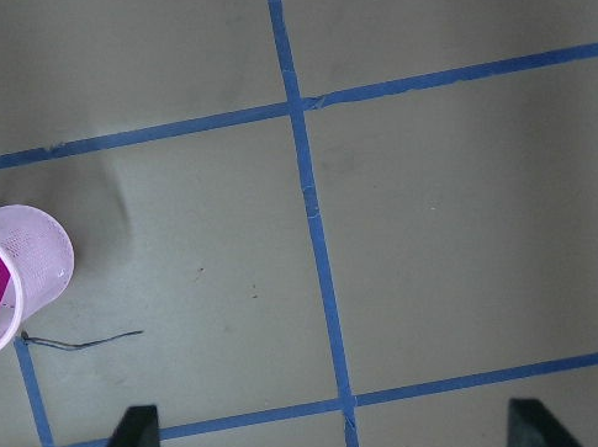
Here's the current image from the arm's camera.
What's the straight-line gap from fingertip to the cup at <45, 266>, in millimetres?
298 mm
